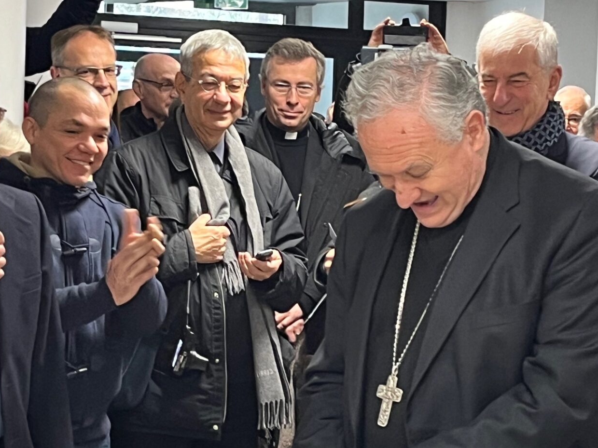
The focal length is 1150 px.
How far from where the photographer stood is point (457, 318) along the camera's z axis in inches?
59.5

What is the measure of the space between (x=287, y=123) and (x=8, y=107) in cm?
63

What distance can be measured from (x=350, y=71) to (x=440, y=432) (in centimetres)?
78

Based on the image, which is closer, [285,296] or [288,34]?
[285,296]

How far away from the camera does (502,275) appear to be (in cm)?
152

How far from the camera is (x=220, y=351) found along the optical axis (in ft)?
7.52

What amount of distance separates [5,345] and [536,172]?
89cm

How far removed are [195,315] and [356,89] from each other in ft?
2.81

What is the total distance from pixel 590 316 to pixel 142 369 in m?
0.97

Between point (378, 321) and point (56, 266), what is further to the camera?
point (56, 266)

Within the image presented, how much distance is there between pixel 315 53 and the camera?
280 cm

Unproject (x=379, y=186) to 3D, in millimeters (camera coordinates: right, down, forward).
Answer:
(171, -79, 2426)

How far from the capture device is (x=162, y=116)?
8.85 feet

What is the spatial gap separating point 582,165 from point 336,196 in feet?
2.11

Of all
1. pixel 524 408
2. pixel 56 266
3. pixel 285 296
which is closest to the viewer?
pixel 524 408

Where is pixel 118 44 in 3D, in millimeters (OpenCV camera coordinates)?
(-998, -993, 6372)

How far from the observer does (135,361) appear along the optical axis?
2155mm

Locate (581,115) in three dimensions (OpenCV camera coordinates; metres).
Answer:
(0.98, -0.38, 3.97)

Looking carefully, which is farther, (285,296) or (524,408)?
(285,296)

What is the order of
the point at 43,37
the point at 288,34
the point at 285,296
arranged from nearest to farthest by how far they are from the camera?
1. the point at 285,296
2. the point at 43,37
3. the point at 288,34

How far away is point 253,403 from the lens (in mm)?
2303

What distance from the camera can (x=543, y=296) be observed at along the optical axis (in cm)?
151

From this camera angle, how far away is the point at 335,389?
65.7 inches
